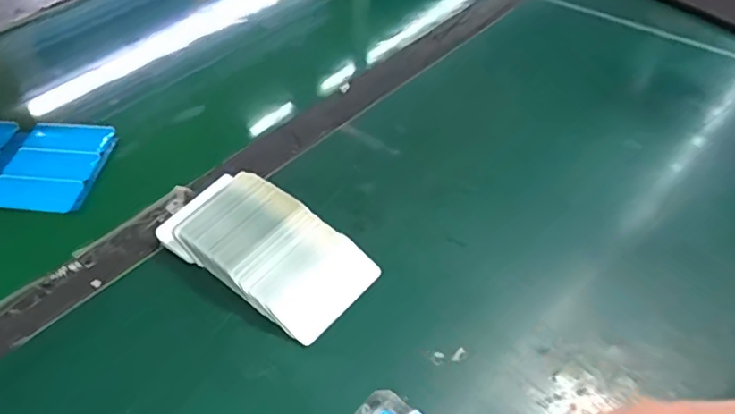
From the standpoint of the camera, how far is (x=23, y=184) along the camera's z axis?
46.0 centimetres

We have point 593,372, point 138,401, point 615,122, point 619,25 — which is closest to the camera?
point 138,401

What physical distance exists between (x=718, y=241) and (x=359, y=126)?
0.30 metres

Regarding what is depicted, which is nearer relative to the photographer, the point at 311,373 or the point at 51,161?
the point at 311,373

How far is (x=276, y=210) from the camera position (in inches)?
16.38

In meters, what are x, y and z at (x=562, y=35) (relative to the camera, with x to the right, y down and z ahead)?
(0.207, -0.187, 0.694)

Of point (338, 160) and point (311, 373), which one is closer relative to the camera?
point (311, 373)

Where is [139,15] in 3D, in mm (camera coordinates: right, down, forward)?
(-827, -684, 1969)

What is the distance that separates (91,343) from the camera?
1.133ft

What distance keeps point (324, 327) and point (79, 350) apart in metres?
0.16

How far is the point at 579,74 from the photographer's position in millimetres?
617

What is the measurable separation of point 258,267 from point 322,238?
0.180 feet

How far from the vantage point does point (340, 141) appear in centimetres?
53.2

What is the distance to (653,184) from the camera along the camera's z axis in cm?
51.5

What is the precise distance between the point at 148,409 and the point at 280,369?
85 mm

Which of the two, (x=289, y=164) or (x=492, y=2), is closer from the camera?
(x=289, y=164)

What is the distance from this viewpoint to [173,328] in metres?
0.36

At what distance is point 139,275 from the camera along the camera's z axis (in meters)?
0.39

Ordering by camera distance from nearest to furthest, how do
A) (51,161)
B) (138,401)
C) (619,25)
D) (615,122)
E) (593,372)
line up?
(138,401), (593,372), (51,161), (615,122), (619,25)

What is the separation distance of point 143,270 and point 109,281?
0.03m

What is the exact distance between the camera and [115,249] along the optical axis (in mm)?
405

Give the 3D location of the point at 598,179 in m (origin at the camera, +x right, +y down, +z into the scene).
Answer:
(0.186, -0.021, 0.516)

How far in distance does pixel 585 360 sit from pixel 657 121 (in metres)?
0.30
